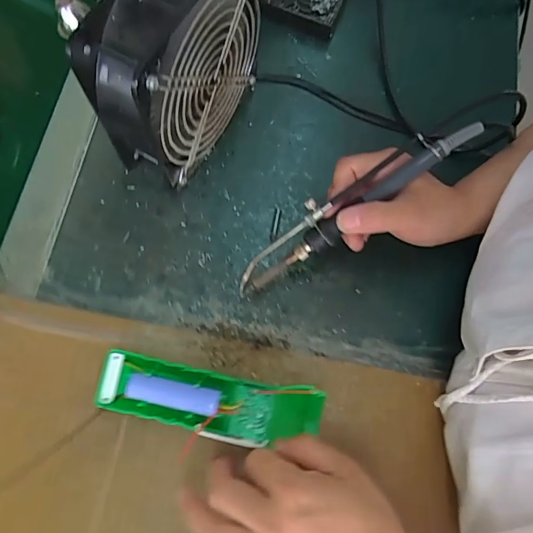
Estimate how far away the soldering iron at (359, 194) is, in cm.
31.7
